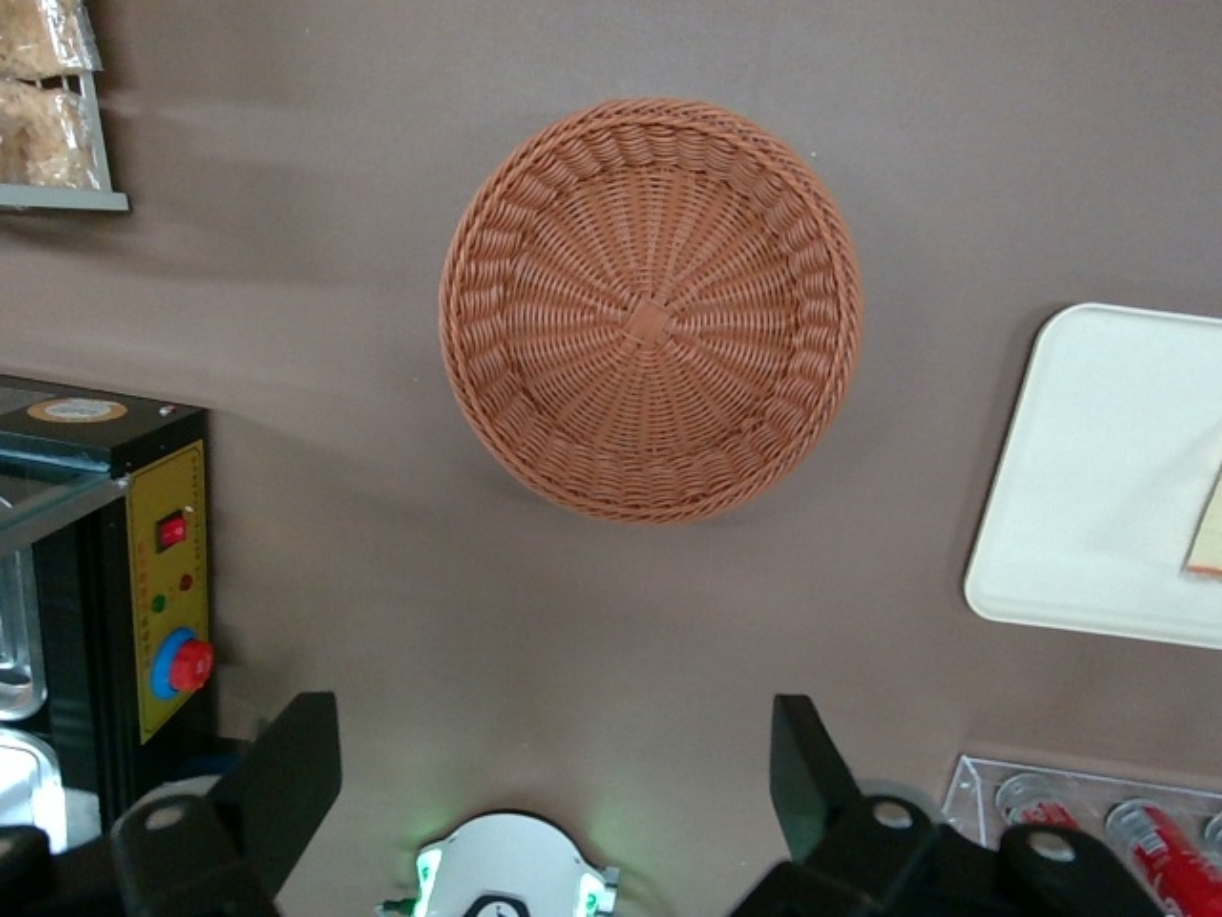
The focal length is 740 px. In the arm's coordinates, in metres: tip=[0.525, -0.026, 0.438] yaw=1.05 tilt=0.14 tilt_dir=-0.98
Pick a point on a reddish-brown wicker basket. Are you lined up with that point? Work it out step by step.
Reddish-brown wicker basket: pixel (652, 295)
Spot straight below the gripper: (630, 378)
Gap right in the picture ≈ 0.016 m
Gap up in the picture ≈ 0.062 m
Picture right, in the arm's axes = (cos(yaw), sin(yaw)) = (cos(1.05), sin(1.05)) = (0.498, 0.867)
Picture up, in the arm's axes = (-sin(yaw), cos(yaw)) = (-0.867, 0.498)
Move = gap right · picture right + gap up · picture up = 0.016 · (0.498, 0.867) + 0.062 · (-0.867, 0.498) = (-0.046, 0.045) m
Goal = tip + move = (0.525, -0.026) + (-0.046, 0.045) = (0.479, 0.019) m
Distance to move = √((-0.046)² + 0.045²) = 0.064 m
Lined up (within 0.02 m)? 0.064 ≥ 0.02, so no
